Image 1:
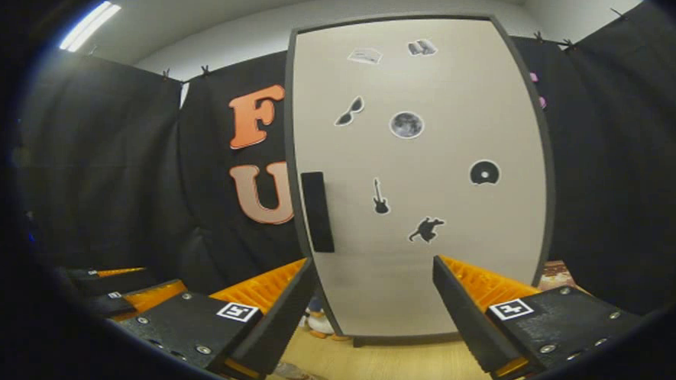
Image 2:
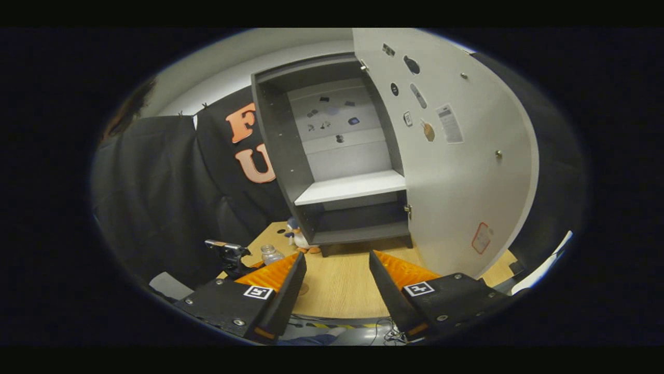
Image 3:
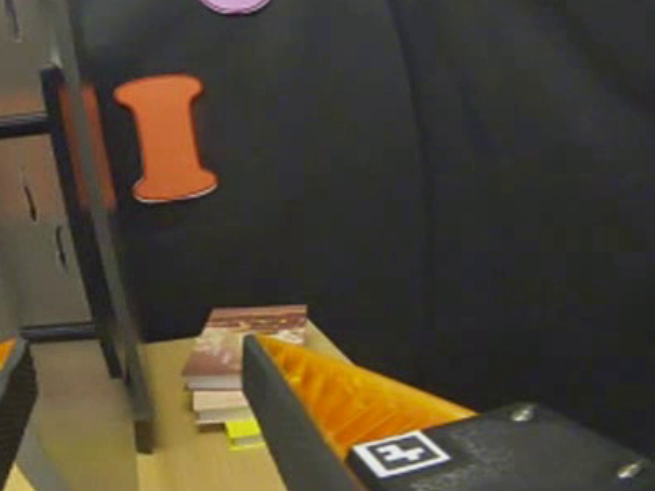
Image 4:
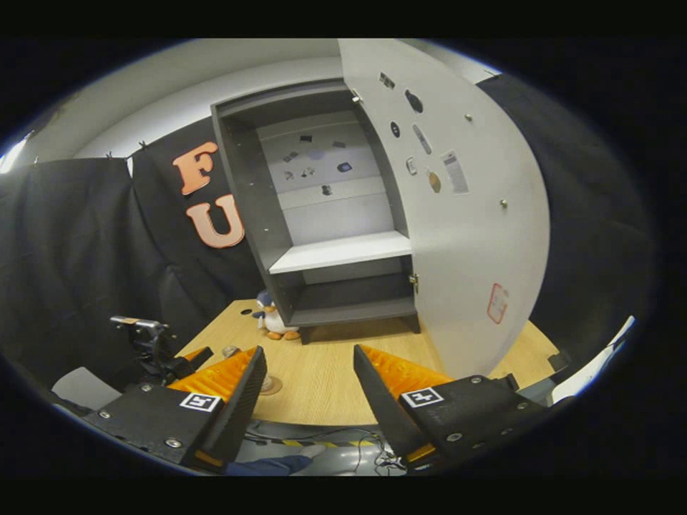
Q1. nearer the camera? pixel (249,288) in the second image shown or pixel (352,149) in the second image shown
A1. Comparing pixel (249,288) in the second image shown and pixel (352,149) in the second image shown, the smaller distance from the camera belongs to pixel (249,288) in the second image shown.

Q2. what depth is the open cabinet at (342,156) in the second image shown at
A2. The distance between the lens and the open cabinet at (342,156) in the second image shown is 762 mm.

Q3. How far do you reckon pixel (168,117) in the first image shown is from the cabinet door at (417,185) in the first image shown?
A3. The estimated distance from the cabinet door at (417,185) in the first image shown to pixel (168,117) in the first image shown is 1206 mm.

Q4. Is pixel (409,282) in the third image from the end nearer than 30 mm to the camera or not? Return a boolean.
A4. False

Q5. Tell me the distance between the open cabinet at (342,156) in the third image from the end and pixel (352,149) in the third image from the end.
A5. Measured point to point, the open cabinet at (342,156) in the third image from the end and pixel (352,149) in the third image from the end are 59 mm apart.

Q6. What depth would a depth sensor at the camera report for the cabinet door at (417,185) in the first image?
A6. Relative to the camera, the cabinet door at (417,185) in the first image sits at a depth of 354 mm.

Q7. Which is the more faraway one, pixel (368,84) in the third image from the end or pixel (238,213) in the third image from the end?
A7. Looking at pixel (368,84) in the third image from the end and pixel (238,213) in the third image from the end, the one further back is pixel (238,213) in the third image from the end.

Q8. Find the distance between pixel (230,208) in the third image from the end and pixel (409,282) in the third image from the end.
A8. Straight-line distance, pixel (230,208) in the third image from the end to pixel (409,282) in the third image from the end: 1215 mm.

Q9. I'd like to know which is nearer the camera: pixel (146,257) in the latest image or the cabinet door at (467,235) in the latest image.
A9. Of the two, pixel (146,257) in the latest image and the cabinet door at (467,235) in the latest image, the one nearest the camera is the cabinet door at (467,235) in the latest image.

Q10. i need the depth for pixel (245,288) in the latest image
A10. Along the camera's viewing axis, pixel (245,288) in the latest image is 1069 mm out.

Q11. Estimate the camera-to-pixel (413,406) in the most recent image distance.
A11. Pixel (413,406) in the most recent image appears at a camera distance of 68 mm.

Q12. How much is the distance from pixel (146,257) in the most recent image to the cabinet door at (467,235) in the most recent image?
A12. The estimated distance from the cabinet door at (467,235) in the most recent image to pixel (146,257) in the most recent image is 1241 mm.

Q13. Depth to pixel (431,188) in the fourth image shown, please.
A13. Seen from the camera, pixel (431,188) in the fourth image shown lies at a depth of 315 mm.

